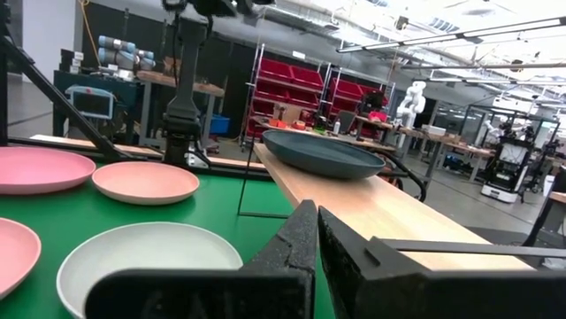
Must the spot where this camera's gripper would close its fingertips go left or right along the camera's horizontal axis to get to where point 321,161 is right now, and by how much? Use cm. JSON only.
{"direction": "right", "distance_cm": 3.8}

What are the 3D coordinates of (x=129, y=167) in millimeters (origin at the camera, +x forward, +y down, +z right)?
(605, 15, -328)

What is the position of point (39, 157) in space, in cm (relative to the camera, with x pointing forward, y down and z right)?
(54.8, -0.7, -47.4)

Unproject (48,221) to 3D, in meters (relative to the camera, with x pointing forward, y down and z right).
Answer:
(0.394, 0.085, -0.328)

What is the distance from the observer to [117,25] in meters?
3.55

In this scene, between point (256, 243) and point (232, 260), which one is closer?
point (232, 260)

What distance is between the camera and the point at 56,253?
0.34 m

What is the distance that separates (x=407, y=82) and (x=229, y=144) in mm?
3642

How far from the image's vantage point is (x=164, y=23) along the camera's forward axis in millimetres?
3810

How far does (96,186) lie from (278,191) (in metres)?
0.40

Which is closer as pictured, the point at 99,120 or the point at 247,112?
the point at 99,120

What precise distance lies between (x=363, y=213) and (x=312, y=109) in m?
4.21

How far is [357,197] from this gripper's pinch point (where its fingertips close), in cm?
24.8

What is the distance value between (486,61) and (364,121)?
9.485 feet

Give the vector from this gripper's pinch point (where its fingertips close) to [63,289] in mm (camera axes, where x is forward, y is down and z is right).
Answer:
(154, 100, -216)

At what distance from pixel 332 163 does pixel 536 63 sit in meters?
6.17

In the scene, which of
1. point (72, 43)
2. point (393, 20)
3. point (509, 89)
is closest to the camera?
point (72, 43)

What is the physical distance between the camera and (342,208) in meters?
0.30

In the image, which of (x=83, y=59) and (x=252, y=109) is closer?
(x=83, y=59)

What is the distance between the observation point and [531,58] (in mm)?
4754

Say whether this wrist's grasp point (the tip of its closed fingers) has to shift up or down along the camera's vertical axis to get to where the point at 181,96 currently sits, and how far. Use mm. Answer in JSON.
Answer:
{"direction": "up", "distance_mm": 176}

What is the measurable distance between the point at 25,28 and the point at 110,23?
1288mm

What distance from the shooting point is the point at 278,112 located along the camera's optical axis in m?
3.29

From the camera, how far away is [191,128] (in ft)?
2.27

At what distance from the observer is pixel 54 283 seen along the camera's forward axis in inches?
11.68

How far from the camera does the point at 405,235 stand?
261 millimetres

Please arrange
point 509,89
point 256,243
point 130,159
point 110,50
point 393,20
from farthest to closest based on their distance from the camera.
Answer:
point 509,89
point 393,20
point 110,50
point 130,159
point 256,243
